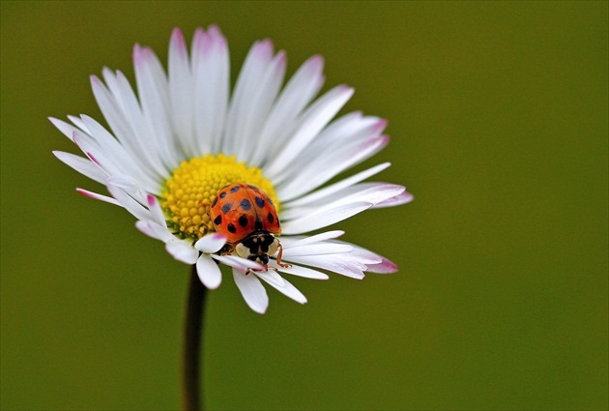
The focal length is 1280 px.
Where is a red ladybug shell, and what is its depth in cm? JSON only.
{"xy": [243, 213], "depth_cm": 8.2}
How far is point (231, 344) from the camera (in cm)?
11.0
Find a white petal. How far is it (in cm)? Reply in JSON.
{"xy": [181, 92], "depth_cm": 9.3}
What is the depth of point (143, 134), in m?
0.09
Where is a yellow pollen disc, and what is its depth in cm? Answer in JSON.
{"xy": [203, 191], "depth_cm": 8.9}
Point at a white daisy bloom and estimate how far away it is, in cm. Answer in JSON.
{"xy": [227, 151], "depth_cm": 9.8}
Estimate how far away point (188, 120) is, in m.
0.10
